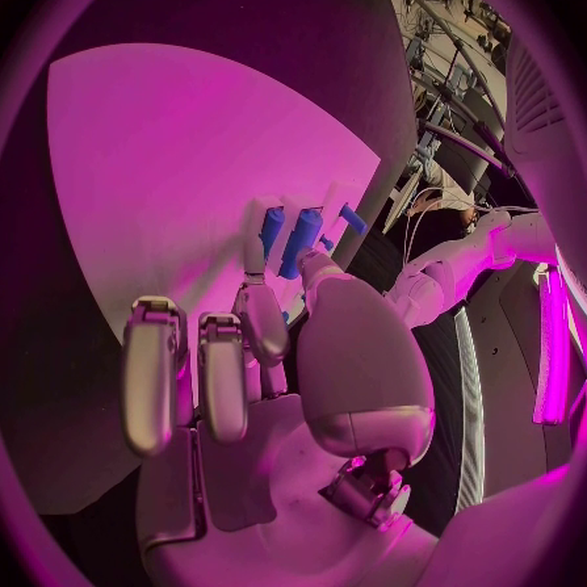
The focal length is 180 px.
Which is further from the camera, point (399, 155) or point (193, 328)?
point (399, 155)

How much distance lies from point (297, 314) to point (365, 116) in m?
0.423

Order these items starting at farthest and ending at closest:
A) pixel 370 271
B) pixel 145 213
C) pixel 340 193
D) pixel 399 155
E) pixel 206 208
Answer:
1. pixel 370 271
2. pixel 399 155
3. pixel 340 193
4. pixel 206 208
5. pixel 145 213

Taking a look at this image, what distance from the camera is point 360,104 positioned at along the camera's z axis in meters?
0.137

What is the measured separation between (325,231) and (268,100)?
18.1cm

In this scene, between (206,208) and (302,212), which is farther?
(302,212)

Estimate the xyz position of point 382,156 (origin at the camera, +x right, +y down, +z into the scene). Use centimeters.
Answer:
(17.3, -20.9, 27.8)

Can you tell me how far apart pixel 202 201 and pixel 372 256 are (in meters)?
1.889

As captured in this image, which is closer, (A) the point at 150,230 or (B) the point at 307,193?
(A) the point at 150,230

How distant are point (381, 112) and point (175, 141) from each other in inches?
9.89

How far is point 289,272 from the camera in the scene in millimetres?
179

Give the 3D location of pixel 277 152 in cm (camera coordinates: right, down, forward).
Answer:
(-1.0, -7.8, 10.8)

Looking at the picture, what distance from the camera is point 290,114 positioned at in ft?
0.312

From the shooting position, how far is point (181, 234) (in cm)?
8.9

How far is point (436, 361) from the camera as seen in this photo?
143.5 cm

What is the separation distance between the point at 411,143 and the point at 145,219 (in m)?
0.641

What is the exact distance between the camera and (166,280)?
0.313ft

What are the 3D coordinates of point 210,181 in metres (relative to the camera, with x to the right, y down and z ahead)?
(-0.046, -0.050, 0.085)

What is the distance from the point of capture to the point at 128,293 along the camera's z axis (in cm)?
7.5

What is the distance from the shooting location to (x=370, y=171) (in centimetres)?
26.9

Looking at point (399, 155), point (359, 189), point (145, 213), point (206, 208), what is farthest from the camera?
point (399, 155)

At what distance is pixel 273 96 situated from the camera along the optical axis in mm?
78

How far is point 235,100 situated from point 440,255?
1.285 ft
